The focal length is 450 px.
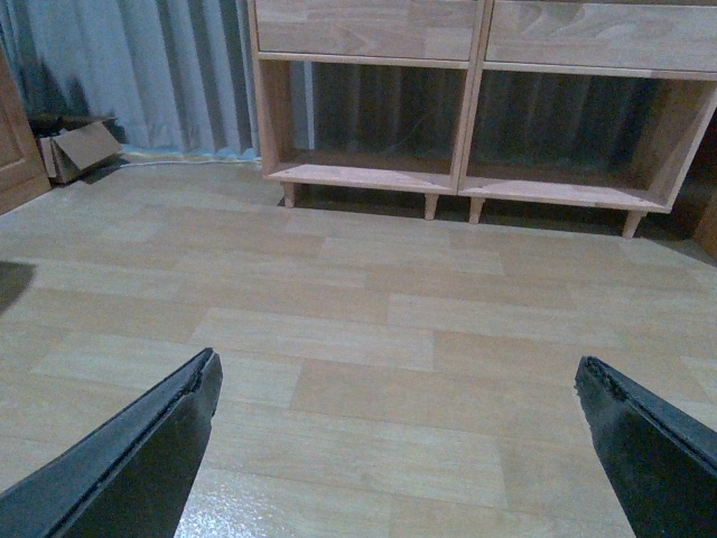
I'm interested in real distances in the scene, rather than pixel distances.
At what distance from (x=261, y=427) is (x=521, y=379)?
472mm

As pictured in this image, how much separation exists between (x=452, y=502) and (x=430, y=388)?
21.6 centimetres

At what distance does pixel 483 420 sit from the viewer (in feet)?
2.430

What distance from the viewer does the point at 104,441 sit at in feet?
0.230

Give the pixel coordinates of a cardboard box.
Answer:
(76, 147)

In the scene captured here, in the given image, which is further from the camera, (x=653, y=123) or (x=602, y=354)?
(x=653, y=123)

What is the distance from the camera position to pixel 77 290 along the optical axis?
1.028 m

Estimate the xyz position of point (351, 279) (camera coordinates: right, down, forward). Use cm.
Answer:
(-1.7, 1.1, 108.4)

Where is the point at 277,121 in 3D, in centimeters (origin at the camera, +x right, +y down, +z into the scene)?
(-25.9, -49.2, 143.0)

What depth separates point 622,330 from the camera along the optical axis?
945 millimetres

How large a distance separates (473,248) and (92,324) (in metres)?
0.936

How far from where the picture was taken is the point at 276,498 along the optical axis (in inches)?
24.29

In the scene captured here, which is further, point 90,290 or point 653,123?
point 653,123

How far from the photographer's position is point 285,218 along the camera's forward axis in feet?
4.512

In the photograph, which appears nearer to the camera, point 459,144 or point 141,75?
point 459,144

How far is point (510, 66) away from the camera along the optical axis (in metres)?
1.128

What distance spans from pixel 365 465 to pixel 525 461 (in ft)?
0.805

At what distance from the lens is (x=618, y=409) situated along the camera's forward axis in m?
0.086
